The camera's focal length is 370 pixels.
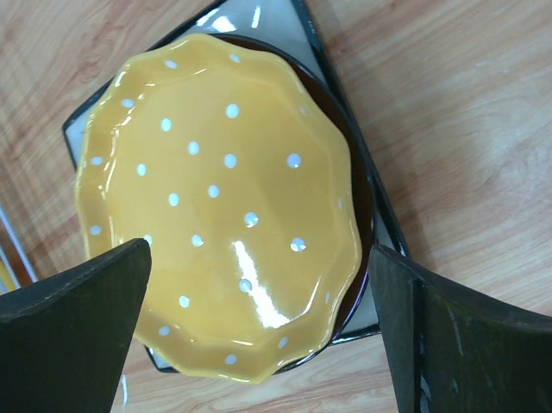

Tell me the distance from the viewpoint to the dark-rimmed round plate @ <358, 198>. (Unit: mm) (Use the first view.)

It's roughly 175 mm from the lens.

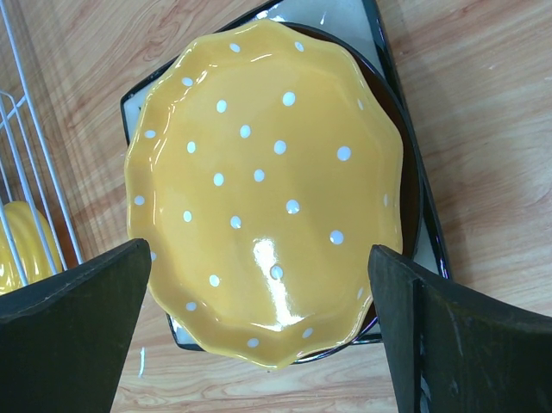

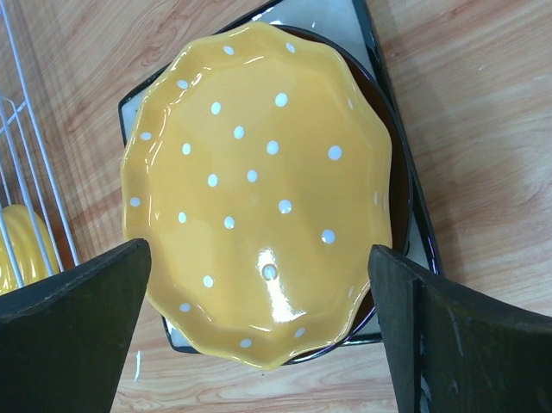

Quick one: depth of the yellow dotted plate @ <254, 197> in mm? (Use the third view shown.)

The depth is 221 mm.

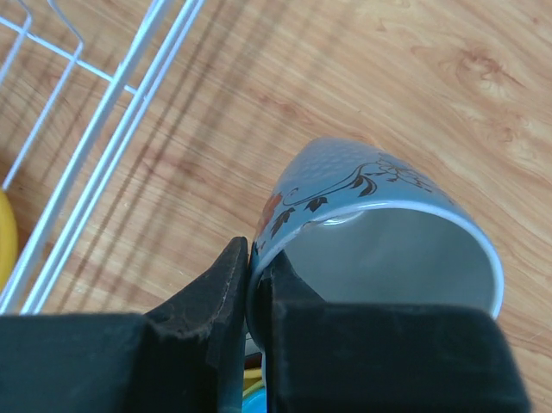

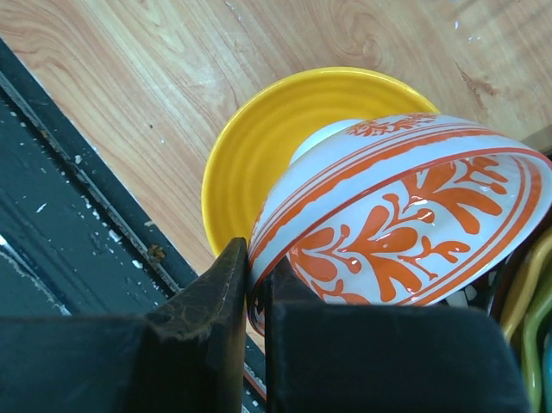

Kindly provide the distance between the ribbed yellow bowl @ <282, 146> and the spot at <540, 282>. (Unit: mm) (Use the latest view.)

Around 141 mm, point to point.

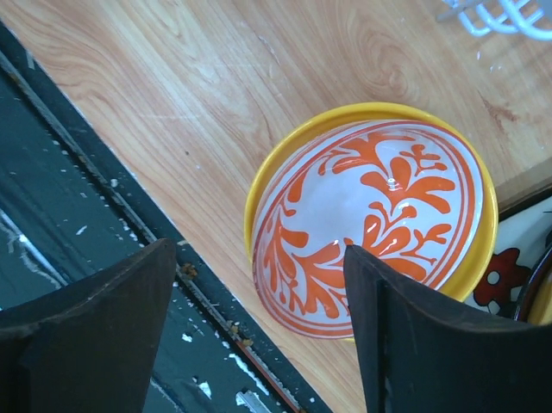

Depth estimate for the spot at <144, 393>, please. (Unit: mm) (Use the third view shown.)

Roughly 343 mm from the viewpoint.

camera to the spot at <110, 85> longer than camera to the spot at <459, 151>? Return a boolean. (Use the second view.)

True

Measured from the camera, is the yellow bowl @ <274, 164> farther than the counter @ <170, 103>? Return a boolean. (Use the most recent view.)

False

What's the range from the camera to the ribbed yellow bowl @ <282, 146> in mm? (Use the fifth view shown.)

About 189 mm from the camera.

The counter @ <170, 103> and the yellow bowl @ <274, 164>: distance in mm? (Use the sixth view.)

The distance is about 89 mm.

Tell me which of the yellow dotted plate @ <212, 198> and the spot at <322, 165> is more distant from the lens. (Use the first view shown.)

The yellow dotted plate @ <212, 198>.

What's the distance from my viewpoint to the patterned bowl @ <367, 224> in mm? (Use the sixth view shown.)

Estimated at 210 mm.

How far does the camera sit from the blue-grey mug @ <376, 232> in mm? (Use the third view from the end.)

Maybe 166 mm.

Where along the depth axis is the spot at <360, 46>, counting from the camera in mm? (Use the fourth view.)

Roughly 279 mm.

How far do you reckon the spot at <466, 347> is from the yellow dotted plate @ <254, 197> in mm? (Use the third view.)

Roughly 159 mm.

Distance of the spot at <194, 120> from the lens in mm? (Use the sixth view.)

It's 229 mm away.

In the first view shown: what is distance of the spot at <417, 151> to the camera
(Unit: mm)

I'd estimate 202 mm.

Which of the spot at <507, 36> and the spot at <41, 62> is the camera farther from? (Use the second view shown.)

The spot at <41, 62> is further.

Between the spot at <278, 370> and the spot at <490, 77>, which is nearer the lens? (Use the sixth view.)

The spot at <490, 77> is closer.

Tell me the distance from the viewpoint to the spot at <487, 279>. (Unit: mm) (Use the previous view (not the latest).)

Roughly 217 mm.

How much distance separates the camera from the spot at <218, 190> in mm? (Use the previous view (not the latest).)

About 181 mm.

